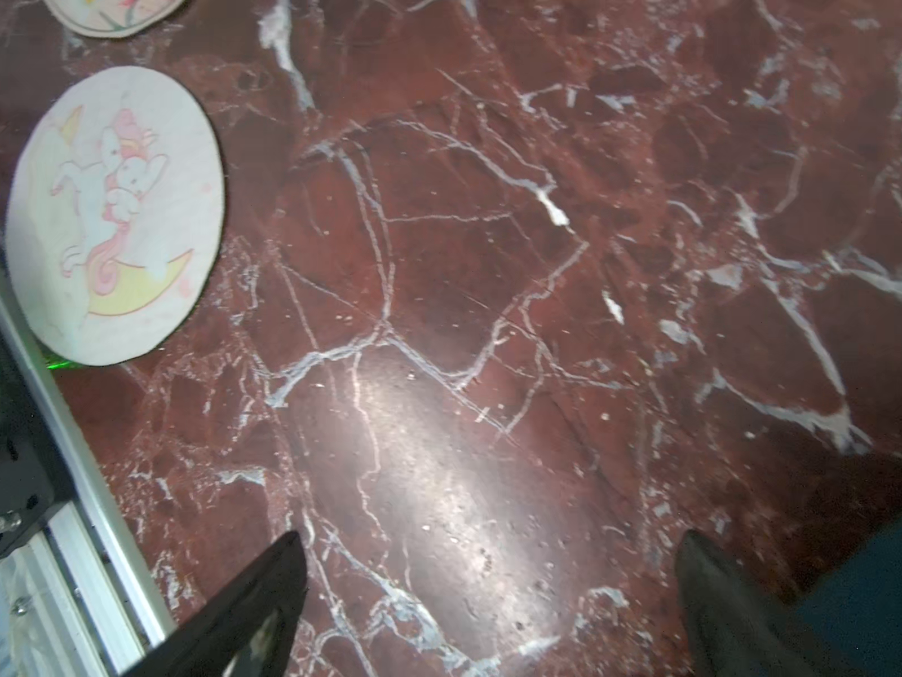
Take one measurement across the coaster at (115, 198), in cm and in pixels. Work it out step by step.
Physical size ≈ 18.1 cm
Opposite edges: (89, 364), (140, 68)
Size in the image = √((140 - 89)² + (364 - 68)²) = 300 px
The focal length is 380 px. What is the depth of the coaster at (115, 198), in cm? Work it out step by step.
Distance = focal length × physical size / size in the image = 380 × 18.1 / 300 = 22.9 cm
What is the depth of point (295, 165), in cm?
21.9
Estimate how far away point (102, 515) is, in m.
0.232
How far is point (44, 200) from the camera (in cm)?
25.7
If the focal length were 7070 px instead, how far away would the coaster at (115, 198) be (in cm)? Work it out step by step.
Distance = focal length × physical size / size in the image = 7070 × 18.1 / 300 = 426.6 cm
